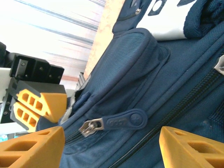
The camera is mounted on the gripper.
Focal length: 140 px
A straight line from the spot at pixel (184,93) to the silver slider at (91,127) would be 70mm long.
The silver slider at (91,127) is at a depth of 101mm.
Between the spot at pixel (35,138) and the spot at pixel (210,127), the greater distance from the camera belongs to the spot at pixel (210,127).
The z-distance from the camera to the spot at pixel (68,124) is 110mm.
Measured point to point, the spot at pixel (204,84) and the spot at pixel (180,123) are 33mm apart.
